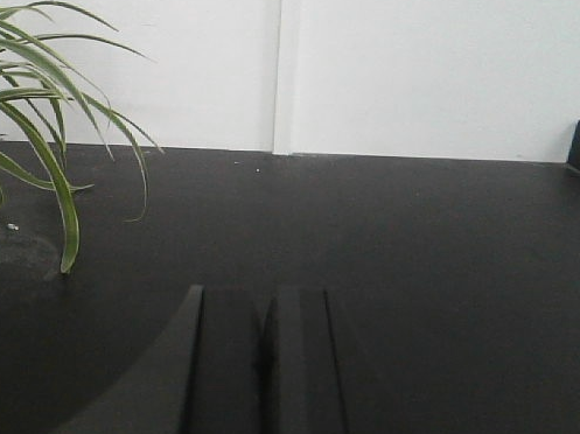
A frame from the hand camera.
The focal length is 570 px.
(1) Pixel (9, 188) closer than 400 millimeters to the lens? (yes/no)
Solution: no
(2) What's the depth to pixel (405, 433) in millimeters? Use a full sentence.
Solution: In this image, the depth of pixel (405, 433) is roughly 79 millimeters.
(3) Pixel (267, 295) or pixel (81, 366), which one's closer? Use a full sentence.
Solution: Comparing how far pixel (81, 366) and pixel (267, 295) are from the camera, the nearer is pixel (81, 366).
